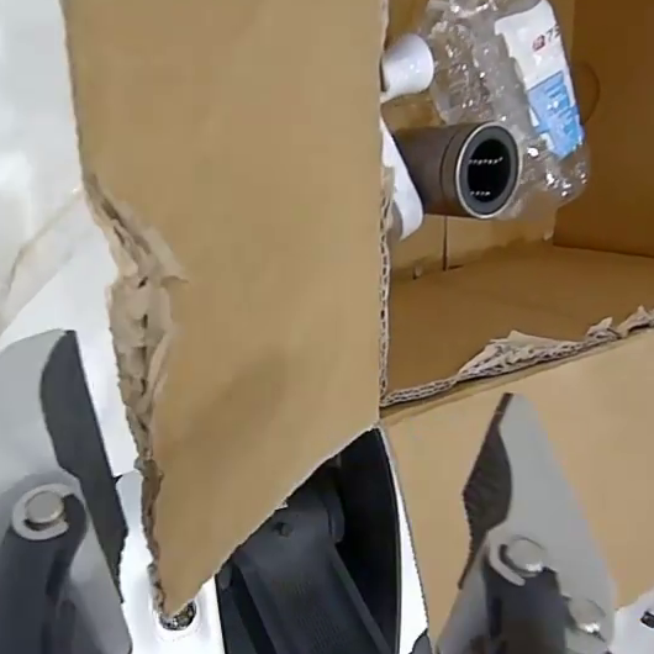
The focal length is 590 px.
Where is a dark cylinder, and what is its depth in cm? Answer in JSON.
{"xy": [460, 165], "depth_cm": 29.8}
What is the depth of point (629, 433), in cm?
27.0
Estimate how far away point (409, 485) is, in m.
0.23
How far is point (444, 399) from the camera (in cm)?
23.3
